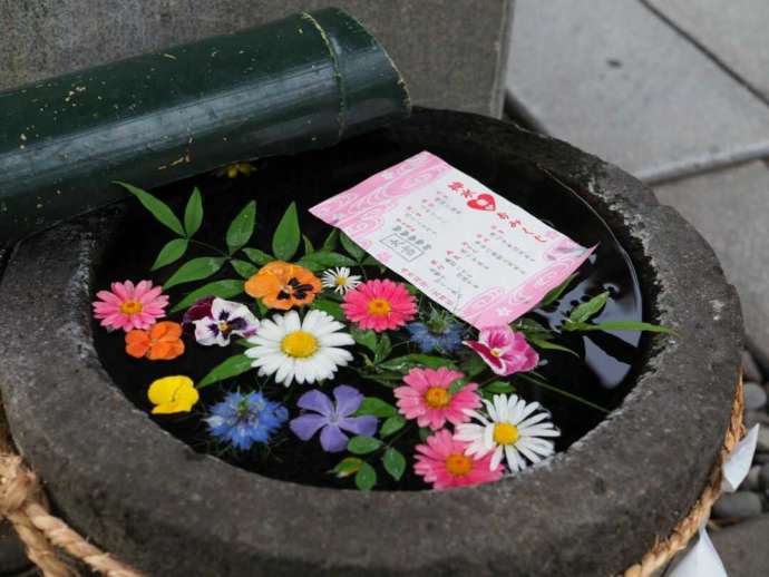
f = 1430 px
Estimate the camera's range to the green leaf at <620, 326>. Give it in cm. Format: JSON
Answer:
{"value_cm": 83.4}
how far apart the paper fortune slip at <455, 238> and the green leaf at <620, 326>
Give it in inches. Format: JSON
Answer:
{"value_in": 5.0}
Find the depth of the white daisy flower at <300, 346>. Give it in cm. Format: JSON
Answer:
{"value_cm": 81.9}
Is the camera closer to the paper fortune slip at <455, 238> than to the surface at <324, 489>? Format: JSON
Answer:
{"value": false}
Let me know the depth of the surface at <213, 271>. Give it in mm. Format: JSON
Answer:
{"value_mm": 872}
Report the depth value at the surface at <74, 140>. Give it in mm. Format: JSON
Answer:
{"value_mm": 856}
